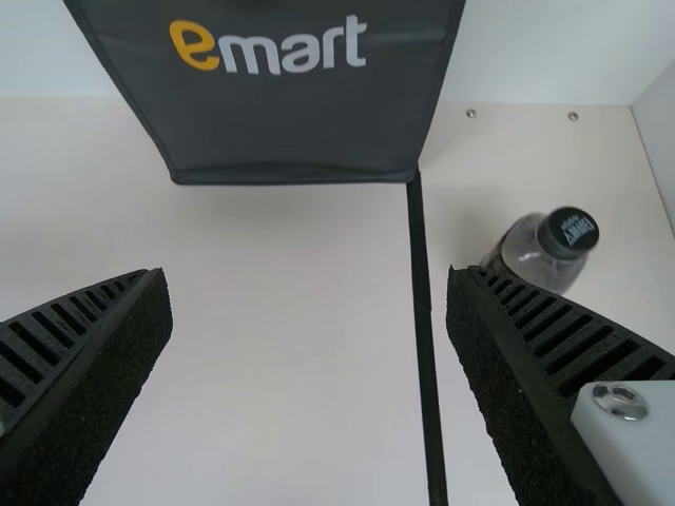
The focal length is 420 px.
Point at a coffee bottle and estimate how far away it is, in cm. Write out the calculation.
Location: (533, 256)
Edge pixels: (510, 229), (586, 258)
Span in the image = √((586 − 510)² + (258 − 229)²) = 81 px
True span ≈ 6.1 cm
Distance = focal length × true span / span in the image = 420 × 6.1 / 81 = 31.6 cm
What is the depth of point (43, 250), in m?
0.466
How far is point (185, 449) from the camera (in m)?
0.389
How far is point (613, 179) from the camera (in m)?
0.522
